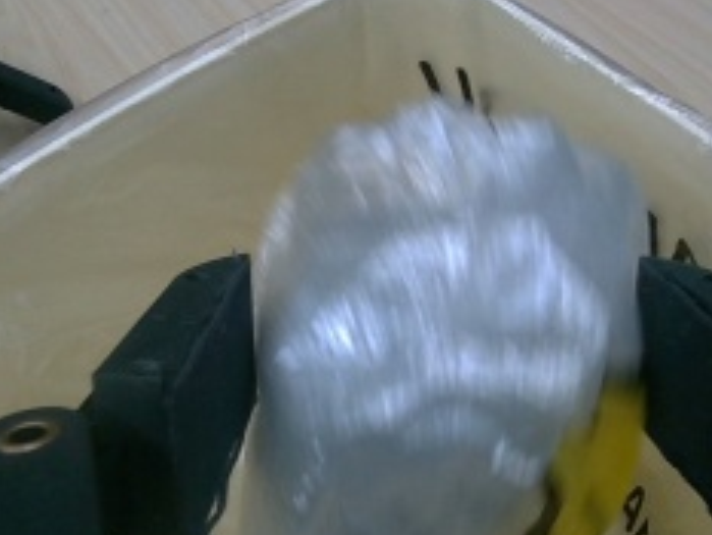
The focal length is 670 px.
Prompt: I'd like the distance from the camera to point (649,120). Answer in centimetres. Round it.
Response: 13 centimetres

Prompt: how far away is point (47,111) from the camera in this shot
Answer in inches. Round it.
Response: 13 inches

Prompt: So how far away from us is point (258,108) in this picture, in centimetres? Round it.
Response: 16 centimetres

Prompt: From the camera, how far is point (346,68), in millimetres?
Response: 171 millimetres

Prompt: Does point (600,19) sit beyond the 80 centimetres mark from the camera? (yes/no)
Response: No

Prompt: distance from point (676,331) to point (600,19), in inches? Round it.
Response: 12 inches

